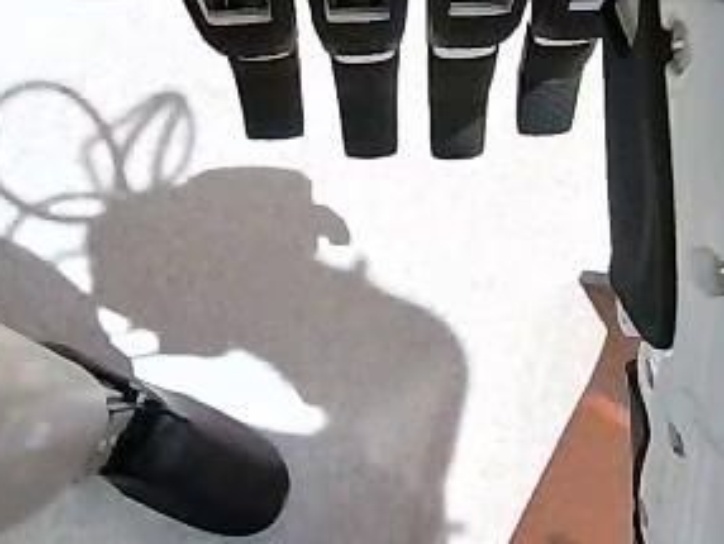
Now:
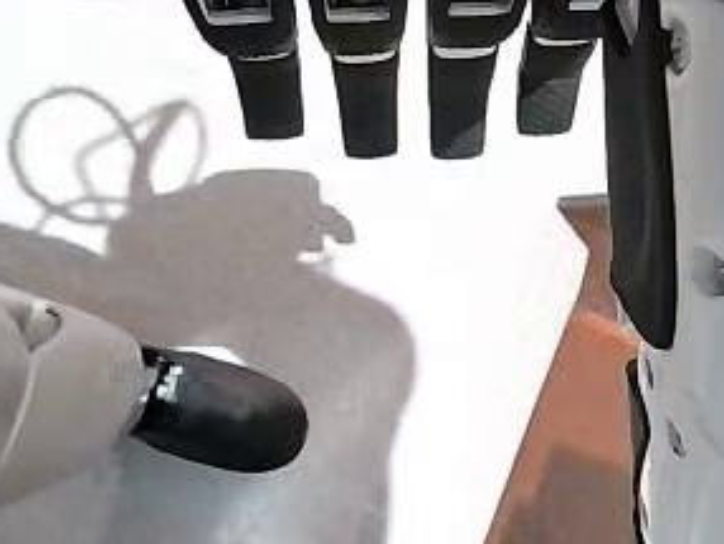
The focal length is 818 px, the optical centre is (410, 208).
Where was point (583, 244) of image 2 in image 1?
[600, 321]
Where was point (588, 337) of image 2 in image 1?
[596, 422]
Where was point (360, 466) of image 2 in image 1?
[341, 536]
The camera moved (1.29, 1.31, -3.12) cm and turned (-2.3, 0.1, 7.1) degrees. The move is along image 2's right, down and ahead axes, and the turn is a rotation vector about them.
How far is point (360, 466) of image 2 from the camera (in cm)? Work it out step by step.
In image 1: (341, 536)
Lens distortion: small
Without the rotation = (341, 536) rotated by (2.3, -0.1, -7.1) degrees = (379, 505)
Shift in y = 505 - 466 = 39 px
Pixels from centre = 505 - 208 = 297 px
Depth = (focal length · move down - pixels from centre · move ahead) / shift = (818 · 1.31 - 297 · (-3.12)) / 39 = (1071.58 - (-926.64)) / 39 = 1998.22 / 39 = 51.2 cm
